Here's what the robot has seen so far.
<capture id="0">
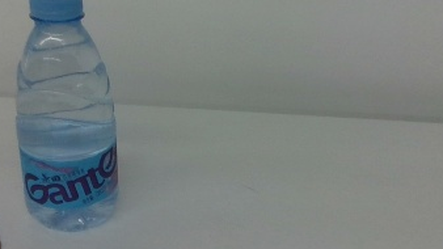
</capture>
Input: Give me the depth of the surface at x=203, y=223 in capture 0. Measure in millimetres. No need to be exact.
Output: About 445 mm
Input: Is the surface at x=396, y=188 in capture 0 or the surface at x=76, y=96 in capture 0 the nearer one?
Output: The surface at x=76, y=96 in capture 0
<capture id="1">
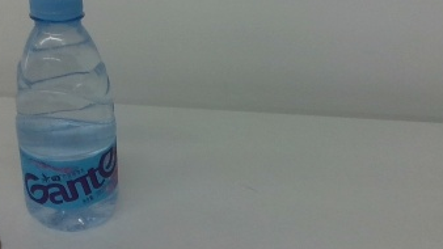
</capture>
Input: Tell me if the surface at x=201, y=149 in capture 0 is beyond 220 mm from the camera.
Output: Yes
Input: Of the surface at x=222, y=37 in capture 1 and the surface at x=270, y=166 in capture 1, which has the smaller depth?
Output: The surface at x=270, y=166 in capture 1
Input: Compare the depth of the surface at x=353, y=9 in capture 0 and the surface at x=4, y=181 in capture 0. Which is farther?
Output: The surface at x=353, y=9 in capture 0
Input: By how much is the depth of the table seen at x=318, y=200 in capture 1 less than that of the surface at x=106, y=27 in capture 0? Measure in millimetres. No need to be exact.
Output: 138 mm
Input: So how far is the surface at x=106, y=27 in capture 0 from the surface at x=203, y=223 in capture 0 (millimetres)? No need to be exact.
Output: About 271 mm
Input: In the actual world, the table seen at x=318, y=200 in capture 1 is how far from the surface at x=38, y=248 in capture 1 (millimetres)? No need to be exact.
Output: About 218 mm
